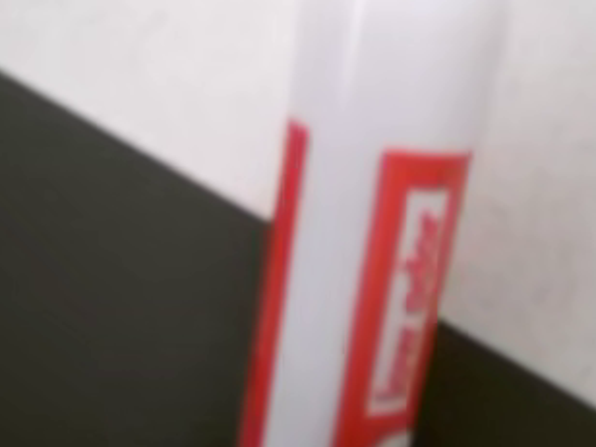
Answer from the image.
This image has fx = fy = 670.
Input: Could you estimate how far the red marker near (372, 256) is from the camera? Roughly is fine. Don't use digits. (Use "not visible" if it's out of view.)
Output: Five centimetres.
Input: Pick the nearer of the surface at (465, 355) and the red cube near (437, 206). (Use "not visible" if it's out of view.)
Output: not visible
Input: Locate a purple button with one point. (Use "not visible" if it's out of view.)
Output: not visible
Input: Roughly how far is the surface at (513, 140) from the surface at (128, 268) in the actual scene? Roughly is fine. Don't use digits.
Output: Four centimetres.
